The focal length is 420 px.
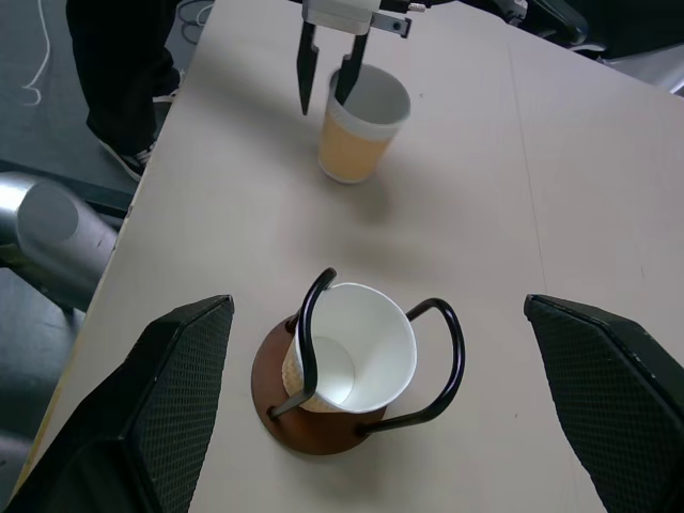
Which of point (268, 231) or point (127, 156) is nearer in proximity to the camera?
point (268, 231)

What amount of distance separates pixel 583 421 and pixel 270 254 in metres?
0.284

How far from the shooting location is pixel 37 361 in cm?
89.8

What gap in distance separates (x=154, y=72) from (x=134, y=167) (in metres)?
0.265

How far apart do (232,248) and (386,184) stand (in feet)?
0.538

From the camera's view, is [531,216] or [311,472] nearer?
[311,472]

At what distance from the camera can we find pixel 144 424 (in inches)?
2.38

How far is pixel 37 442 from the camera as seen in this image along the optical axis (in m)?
0.251

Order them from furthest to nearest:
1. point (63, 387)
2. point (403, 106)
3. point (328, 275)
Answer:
point (403, 106) > point (63, 387) > point (328, 275)

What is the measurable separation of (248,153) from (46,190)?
0.693 ft

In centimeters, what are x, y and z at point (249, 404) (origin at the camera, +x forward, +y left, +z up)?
(28.7, 5.9, -10.1)

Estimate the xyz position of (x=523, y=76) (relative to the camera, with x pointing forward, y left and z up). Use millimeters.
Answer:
(583, -261, 253)

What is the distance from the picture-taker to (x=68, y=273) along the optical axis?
0.429m

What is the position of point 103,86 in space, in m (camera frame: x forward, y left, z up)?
(0.942, 0.527, 0.387)

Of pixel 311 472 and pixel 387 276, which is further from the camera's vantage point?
pixel 387 276

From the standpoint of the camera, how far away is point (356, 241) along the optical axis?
373 millimetres

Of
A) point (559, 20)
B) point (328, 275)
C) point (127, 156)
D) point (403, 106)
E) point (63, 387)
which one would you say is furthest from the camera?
point (127, 156)

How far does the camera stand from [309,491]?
0.275 metres

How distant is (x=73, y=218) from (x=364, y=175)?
302mm

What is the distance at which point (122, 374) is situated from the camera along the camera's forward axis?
6.6 cm

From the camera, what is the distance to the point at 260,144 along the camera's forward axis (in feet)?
1.277

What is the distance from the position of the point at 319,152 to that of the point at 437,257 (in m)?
0.146

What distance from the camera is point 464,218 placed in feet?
1.393
